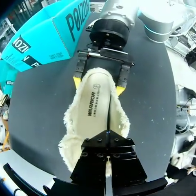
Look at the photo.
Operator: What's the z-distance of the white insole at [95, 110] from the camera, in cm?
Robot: 17.5
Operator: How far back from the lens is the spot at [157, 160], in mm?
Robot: 166
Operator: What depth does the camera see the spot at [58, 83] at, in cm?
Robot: 23.1
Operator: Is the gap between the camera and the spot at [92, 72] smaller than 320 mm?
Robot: yes
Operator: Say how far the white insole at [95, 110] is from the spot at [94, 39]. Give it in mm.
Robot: 142
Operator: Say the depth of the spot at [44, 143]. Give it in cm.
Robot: 19.8
